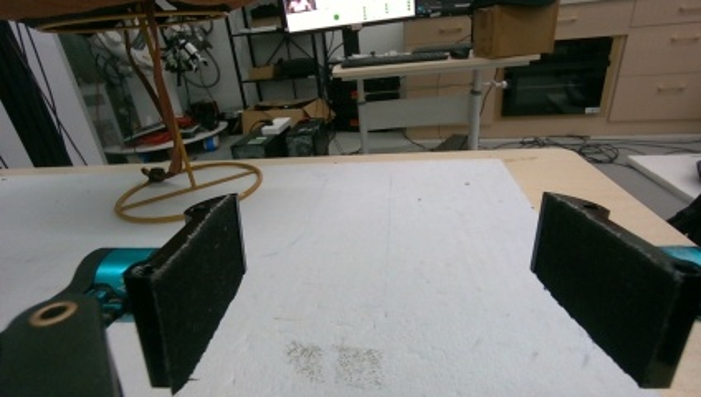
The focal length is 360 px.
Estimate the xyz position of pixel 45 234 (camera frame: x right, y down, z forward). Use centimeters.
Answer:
(-30.2, 3.6, 35.3)

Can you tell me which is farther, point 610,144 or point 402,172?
point 610,144

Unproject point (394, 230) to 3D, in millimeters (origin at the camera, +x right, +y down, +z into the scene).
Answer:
(37, 27, 302)

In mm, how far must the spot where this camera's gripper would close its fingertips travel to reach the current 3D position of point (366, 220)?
208

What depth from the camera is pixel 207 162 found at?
49.5 centimetres

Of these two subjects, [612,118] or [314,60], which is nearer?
[612,118]

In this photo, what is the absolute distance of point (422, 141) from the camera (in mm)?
2705

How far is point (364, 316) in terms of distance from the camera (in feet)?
0.71

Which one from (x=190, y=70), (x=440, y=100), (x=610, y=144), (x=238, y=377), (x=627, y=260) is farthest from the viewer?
(x=190, y=70)

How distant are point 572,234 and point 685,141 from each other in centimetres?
309.3

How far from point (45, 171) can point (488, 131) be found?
258.4 cm

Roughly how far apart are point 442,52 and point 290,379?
1.69m

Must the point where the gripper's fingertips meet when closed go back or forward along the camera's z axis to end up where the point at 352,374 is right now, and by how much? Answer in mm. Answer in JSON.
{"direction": "forward", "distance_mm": 68}

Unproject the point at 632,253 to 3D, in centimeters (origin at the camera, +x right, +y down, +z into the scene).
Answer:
(5.4, 1.1, 6.8)

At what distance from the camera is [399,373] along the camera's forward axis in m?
0.18

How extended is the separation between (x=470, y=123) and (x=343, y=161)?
5.267 ft

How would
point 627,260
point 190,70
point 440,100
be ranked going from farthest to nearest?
point 190,70
point 440,100
point 627,260

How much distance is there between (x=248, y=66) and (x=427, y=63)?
2.44 meters

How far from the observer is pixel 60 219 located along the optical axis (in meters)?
0.38

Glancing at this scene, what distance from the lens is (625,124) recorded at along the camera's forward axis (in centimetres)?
237.8

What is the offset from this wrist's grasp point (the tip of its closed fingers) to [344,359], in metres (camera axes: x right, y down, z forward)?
(-0.012, 0.079, 0.077)

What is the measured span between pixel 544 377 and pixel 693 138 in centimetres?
305.1

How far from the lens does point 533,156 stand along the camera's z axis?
0.46m

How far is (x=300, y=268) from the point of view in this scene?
0.27 metres

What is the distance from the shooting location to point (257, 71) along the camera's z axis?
3.15 meters

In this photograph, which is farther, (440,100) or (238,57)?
(238,57)

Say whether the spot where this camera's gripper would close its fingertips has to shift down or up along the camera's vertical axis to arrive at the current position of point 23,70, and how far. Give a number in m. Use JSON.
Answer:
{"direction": "up", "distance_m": 0.429}
